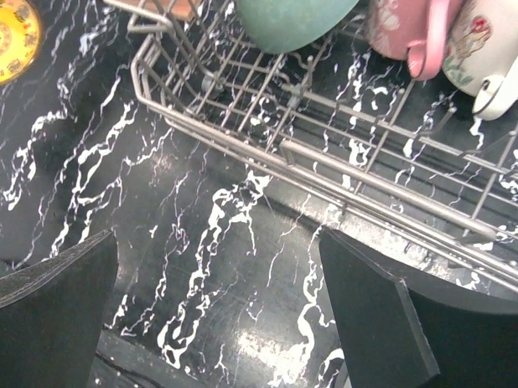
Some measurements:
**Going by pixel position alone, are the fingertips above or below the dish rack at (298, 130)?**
The fingertips appear below the dish rack at (298, 130) in the photo.

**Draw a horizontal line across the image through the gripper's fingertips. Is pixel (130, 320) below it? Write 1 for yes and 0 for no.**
1.

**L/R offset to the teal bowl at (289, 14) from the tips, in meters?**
Just about 0.069 meters to the right.

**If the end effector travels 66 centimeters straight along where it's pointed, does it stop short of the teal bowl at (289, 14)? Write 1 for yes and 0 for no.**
0

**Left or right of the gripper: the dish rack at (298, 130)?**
Confirmed: right.

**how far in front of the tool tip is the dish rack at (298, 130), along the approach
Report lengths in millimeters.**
264 millimeters in the pointing direction.

